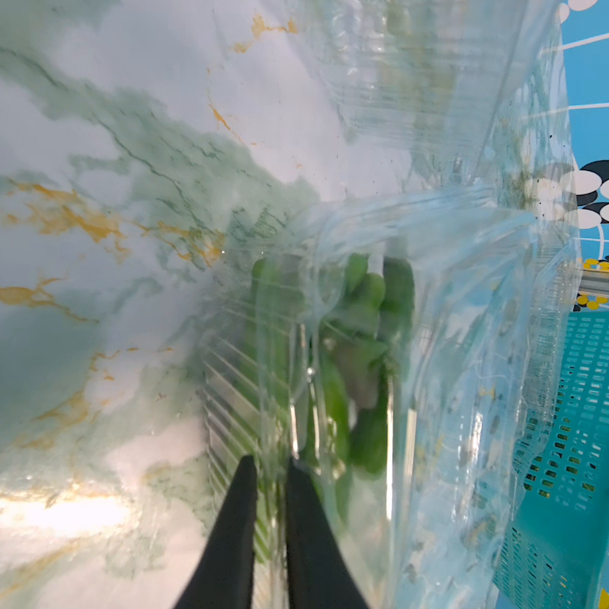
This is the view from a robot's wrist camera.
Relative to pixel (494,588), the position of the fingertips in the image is higher.
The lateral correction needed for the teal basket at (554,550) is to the right.
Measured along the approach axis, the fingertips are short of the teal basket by 10.4 cm.
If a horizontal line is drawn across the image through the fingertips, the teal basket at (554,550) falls below it.
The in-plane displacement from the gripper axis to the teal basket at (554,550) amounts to 24.4 cm right and 24.2 cm down.
